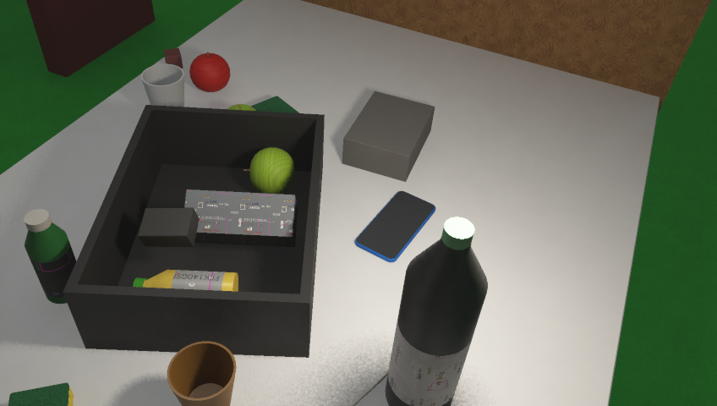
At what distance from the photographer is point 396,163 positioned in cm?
111.8

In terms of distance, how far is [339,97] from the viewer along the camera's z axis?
4.340 feet

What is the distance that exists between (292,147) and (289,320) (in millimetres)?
389

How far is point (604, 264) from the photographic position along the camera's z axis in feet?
3.351

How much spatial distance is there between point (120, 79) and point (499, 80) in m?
1.931

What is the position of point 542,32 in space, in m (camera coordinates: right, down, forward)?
(0.416, -0.386, 1.426)

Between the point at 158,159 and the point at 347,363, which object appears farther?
the point at 158,159

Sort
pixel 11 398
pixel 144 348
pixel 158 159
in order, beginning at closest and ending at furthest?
pixel 11 398
pixel 144 348
pixel 158 159

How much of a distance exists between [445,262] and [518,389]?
315mm

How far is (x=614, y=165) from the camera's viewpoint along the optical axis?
1214 millimetres

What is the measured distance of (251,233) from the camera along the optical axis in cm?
91.6

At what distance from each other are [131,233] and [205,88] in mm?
411

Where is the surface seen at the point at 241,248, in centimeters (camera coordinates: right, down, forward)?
(-18.5, 7.1, 99.3)

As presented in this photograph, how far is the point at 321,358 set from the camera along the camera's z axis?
0.859 m

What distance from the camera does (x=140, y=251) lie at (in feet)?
3.196

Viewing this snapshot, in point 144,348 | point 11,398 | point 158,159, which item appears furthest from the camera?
point 158,159

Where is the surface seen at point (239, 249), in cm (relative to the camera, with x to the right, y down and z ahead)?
(-18.7, 7.4, 99.0)

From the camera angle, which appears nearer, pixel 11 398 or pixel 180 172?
pixel 11 398

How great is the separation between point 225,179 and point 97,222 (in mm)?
290

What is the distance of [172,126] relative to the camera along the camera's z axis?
107.1 centimetres

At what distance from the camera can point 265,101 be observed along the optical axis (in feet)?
4.073

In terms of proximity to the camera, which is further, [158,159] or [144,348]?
[158,159]

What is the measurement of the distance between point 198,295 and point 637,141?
37.15 inches
